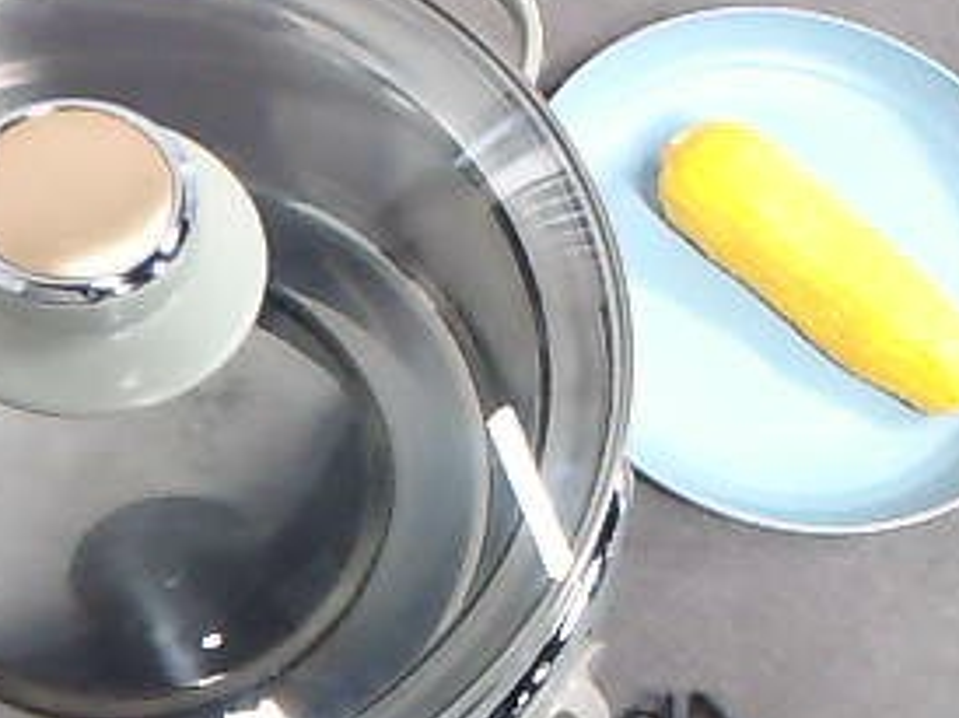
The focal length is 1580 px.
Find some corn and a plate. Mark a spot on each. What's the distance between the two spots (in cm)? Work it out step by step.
Corn: pixel (736, 194), depth: about 52.3 cm
Plate: pixel (754, 425), depth: about 52.6 cm
Gap across the image: about 7.6 cm
Depth gap = 52.6 - 52.3 = 0.3 cm
Distance = sqrt(gap across the image^2 + depth gap^2) = sqrt(7.6^2 + 0.3^2) = 7.6 cm
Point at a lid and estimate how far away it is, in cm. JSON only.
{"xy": [75, 362], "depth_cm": 32.2}
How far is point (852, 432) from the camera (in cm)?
53.2
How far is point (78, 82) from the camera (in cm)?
40.5
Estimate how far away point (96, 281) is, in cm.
30.7
